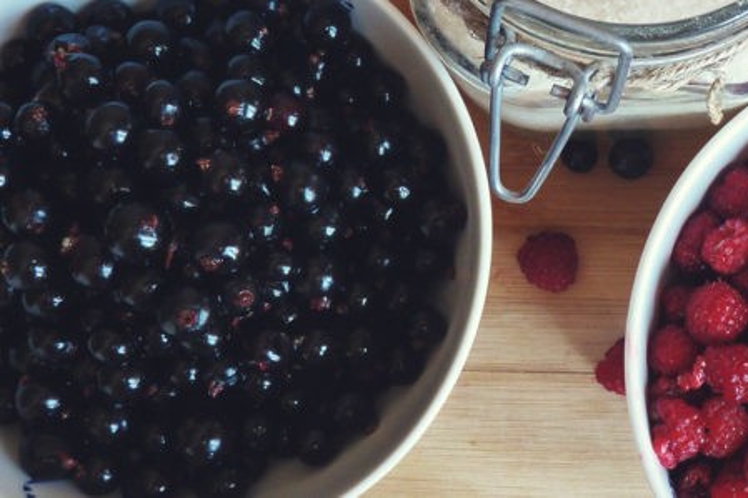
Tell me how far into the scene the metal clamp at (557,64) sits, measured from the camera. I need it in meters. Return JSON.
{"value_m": 0.438}
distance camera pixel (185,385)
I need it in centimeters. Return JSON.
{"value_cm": 48.9}
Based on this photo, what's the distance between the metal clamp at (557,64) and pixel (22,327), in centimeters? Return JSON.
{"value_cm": 17.0}
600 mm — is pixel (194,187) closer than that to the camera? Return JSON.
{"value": true}
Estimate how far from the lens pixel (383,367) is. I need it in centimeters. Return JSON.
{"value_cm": 50.3}
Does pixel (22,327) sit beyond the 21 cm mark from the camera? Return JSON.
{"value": true}
